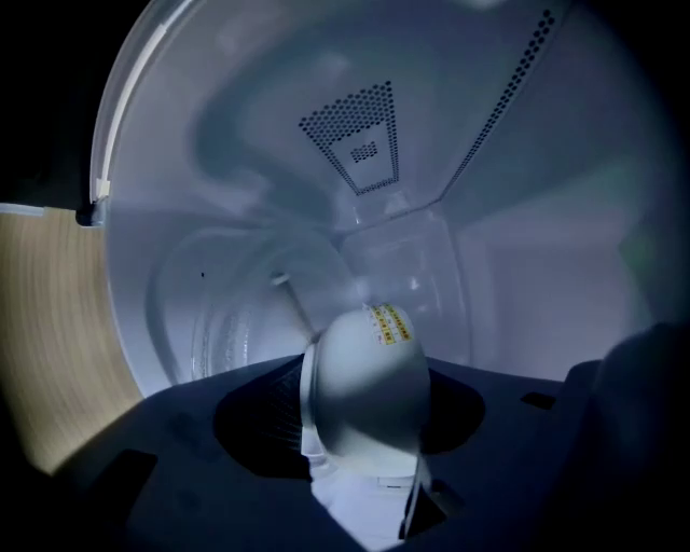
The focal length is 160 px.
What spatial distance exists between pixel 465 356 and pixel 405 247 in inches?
9.45

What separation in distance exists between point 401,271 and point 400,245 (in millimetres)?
45

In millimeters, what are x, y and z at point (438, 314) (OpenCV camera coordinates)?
(161, 71, 266)

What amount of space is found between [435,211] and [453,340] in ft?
0.761

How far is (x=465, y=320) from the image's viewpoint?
0.818 ft

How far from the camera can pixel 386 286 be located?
28.6cm

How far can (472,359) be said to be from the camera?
24.3cm

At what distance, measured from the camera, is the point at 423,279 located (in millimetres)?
267

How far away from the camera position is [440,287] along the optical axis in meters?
0.260

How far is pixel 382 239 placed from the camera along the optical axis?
0.909ft

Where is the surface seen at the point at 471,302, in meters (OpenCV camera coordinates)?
(0.202, 0.045, 0.227)

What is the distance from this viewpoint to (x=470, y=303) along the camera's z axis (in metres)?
0.230

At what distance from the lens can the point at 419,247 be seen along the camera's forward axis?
0.262 meters

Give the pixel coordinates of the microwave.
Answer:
[325, 162]

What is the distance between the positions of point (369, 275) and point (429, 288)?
0.358ft

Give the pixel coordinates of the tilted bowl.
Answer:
(372, 399)
